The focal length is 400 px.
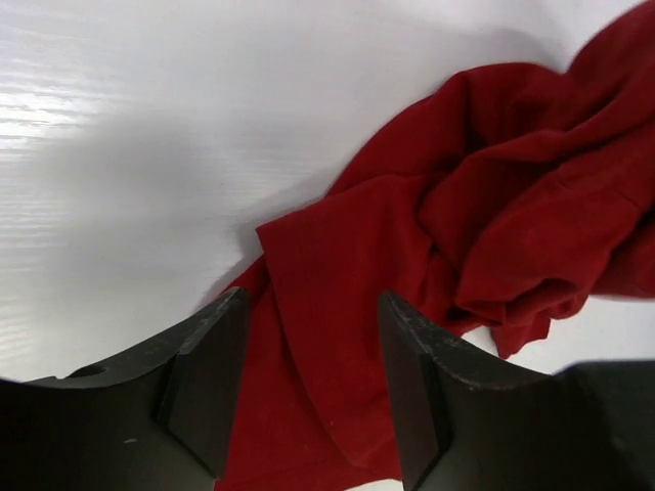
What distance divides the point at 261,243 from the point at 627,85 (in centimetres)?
17.4

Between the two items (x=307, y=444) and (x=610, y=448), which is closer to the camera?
(x=610, y=448)

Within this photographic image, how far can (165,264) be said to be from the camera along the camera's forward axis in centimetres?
17.9

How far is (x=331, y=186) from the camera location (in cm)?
21.0

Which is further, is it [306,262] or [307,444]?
[307,444]

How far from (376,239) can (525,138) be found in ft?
0.290

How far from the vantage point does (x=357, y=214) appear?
209 mm

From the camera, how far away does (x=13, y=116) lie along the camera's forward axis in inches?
5.64

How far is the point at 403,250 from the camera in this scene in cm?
22.8

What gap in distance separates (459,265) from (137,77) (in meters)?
0.186

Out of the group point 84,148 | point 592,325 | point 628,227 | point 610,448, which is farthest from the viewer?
point 592,325

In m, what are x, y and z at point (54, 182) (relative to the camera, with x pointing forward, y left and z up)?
(0.153, 0.106, 0.027)

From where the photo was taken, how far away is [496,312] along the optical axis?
237mm

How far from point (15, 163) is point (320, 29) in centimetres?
14.1

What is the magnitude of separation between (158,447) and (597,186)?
0.202 meters

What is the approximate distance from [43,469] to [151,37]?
16.1cm

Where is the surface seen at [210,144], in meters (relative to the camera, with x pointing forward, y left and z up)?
(0.177, 0.053, 0.047)

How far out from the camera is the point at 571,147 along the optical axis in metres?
0.186

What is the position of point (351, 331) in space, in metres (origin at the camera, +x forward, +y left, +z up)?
(0.222, -0.012, -0.045)

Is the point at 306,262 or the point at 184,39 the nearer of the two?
the point at 184,39

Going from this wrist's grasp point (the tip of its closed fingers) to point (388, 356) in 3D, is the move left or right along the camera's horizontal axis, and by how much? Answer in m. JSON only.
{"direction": "right", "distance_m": 0.025}

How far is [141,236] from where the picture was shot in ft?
0.563

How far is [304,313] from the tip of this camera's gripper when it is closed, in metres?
0.060

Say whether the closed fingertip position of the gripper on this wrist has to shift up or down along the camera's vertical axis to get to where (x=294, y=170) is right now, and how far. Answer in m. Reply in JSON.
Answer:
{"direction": "up", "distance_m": 0.056}

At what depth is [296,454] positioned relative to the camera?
0.226 meters

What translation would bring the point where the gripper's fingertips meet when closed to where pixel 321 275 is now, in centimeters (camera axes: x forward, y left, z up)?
(5.8, -0.1, 0.4)

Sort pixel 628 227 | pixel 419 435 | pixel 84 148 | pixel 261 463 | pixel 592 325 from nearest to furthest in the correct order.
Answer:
pixel 419 435, pixel 84 148, pixel 628 227, pixel 261 463, pixel 592 325
